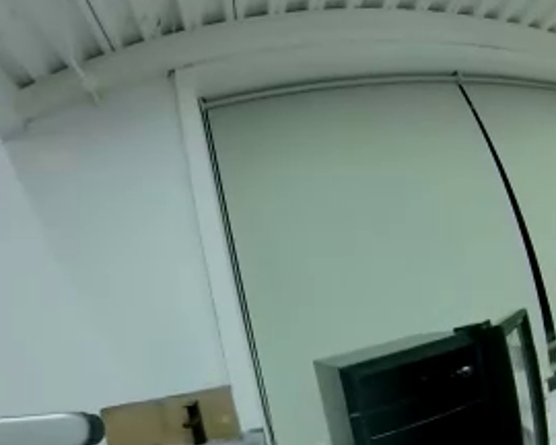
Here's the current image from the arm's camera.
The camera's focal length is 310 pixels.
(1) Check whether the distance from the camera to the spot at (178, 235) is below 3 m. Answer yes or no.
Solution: Yes
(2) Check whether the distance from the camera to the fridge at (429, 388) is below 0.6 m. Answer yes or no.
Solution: No
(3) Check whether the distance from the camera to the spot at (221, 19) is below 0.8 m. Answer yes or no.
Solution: No
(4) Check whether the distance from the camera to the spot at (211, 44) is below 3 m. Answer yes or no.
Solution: Yes
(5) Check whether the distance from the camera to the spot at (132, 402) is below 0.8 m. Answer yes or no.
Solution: No
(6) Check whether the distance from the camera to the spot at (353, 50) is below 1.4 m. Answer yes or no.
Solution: No
